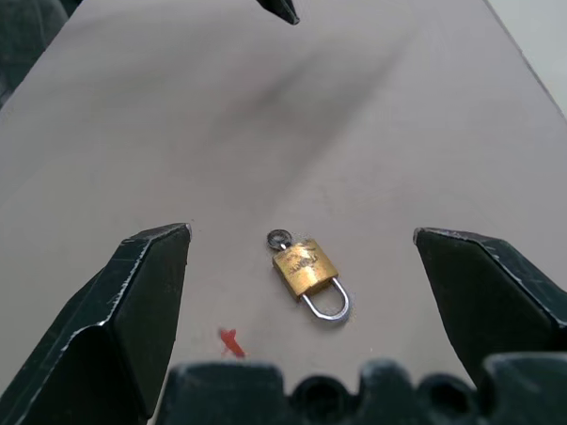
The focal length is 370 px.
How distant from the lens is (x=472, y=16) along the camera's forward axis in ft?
1.096

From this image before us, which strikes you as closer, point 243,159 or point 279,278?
point 279,278

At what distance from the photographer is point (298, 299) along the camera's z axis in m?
0.157

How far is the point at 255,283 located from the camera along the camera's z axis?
0.528 ft

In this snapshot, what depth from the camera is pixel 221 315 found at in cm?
15.1

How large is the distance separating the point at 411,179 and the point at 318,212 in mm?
58

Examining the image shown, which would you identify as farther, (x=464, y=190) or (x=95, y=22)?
(x=95, y=22)

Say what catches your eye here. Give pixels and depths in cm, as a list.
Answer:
- key (278,241): 17.3 cm
- brass padlock (307,264): 16.3 cm

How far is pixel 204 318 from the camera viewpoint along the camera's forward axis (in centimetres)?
15.0

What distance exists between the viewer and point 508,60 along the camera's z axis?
0.947 ft

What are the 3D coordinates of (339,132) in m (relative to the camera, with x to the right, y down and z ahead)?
(0.034, -0.048, 0.227)

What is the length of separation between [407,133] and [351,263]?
103 mm

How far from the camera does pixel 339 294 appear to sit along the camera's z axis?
0.159 m

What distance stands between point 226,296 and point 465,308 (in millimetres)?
100

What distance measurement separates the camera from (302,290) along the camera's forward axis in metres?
0.156

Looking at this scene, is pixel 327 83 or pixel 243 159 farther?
pixel 327 83

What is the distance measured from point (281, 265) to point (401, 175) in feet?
0.294

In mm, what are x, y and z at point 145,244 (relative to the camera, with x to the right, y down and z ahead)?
(-28, 6, 74)
